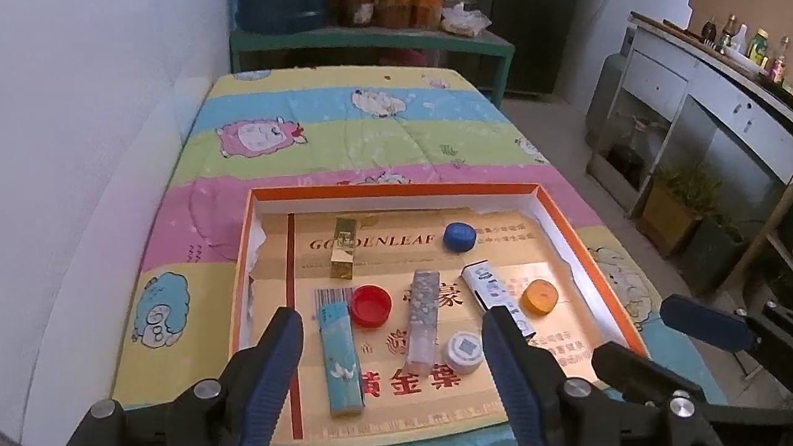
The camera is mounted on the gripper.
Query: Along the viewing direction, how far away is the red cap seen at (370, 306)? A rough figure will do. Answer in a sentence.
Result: In camera coordinates, the red cap seen at (370, 306) has a depth of 27 centimetres.
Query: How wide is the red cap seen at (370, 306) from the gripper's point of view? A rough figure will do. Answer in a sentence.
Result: The red cap seen at (370, 306) is roughly 3 centimetres across.
